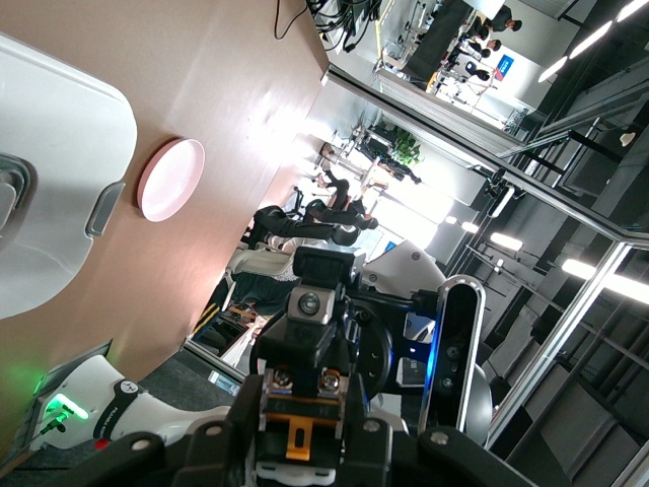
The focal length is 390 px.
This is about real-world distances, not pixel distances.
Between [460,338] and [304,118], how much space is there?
4.384 feet

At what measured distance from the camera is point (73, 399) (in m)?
0.819

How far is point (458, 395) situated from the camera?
0.278 metres

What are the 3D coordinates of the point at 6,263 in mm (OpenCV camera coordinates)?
(-279, 14, 339)

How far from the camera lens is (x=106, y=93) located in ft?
1.119

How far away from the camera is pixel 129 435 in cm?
10.9

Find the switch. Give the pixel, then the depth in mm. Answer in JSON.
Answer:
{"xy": [297, 431], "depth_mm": 135}

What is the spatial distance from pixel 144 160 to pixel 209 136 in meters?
0.211

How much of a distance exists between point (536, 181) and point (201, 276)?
119.8 cm

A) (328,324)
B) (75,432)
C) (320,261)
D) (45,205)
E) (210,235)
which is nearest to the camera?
(328,324)

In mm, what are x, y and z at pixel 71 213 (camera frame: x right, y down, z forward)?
(-247, -33, 375)

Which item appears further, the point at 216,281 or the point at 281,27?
the point at 216,281

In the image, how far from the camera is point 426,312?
12.06 inches

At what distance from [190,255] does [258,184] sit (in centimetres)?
37.4

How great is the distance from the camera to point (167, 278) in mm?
1092

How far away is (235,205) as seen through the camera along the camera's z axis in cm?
129.1

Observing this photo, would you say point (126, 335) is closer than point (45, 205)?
No

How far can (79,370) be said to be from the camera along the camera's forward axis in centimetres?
85.0
